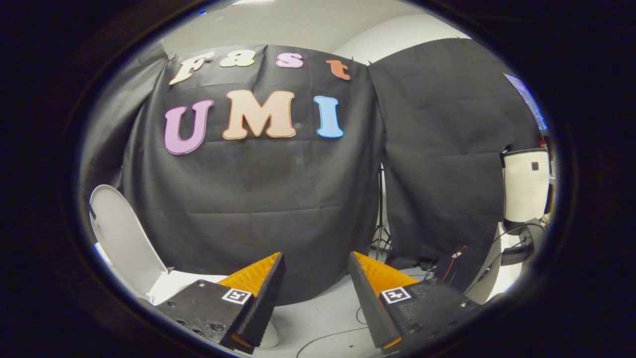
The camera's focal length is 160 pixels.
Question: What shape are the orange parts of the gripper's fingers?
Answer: They are roughly triangular, each tapering to a point.

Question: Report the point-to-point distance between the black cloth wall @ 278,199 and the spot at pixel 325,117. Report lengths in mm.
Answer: 549

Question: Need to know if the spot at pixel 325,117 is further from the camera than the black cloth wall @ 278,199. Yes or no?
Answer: Yes

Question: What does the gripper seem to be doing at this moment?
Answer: Holding nothing, with its jaws open

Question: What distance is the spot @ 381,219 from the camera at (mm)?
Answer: 1054

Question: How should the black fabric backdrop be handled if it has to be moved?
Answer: Gather it gently and avoid tugging, so that the letters on it don't come loose.

